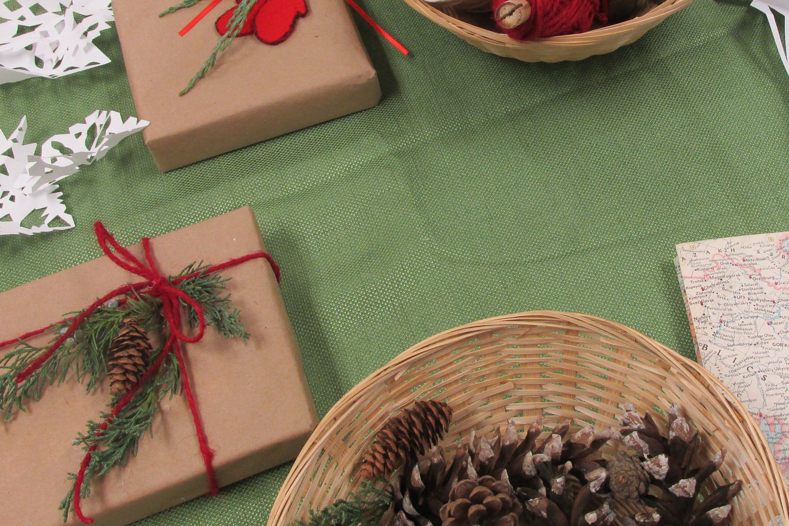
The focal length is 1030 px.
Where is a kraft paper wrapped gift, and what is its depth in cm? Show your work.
Location: (242, 70)
Endpoints: (128, 78), (367, 55)
Span in pixels = √((367 − 128)² + (78 − 55)²) = 240 px
Physical span ≈ 17.3 cm
Distance = focal length × physical span ÷ span in pixels = 1030 × 17.3 ÷ 240 = 74.2 cm
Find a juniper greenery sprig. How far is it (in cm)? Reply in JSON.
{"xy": [95, 370], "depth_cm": 62.5}
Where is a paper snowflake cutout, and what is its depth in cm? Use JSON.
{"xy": [53, 9], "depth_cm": 81.5}
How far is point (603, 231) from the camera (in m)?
0.72
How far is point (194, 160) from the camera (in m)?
0.75
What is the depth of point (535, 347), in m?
0.61
